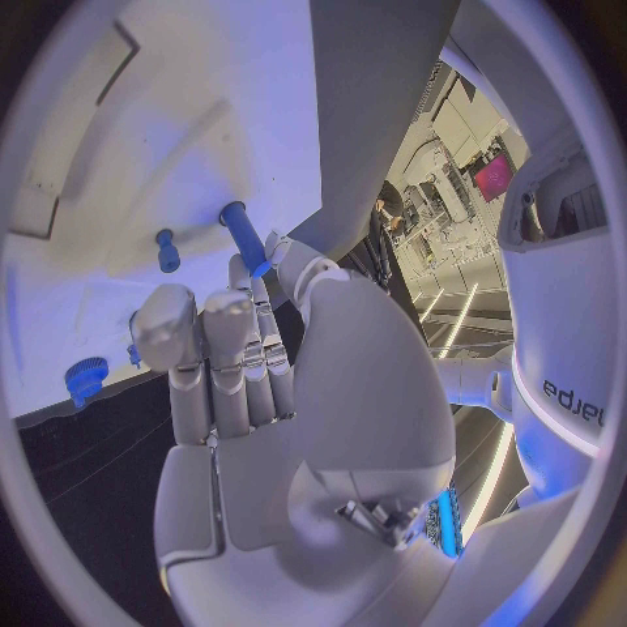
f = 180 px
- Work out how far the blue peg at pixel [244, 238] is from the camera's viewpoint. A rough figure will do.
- 11 centimetres.
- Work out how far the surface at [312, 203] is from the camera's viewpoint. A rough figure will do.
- 19 centimetres.
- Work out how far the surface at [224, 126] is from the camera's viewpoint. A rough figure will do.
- 6 centimetres.
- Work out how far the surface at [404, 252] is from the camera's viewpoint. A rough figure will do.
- 359 centimetres.
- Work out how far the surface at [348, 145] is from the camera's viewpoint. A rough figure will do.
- 14 centimetres.
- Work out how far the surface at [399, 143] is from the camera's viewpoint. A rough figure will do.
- 18 centimetres.
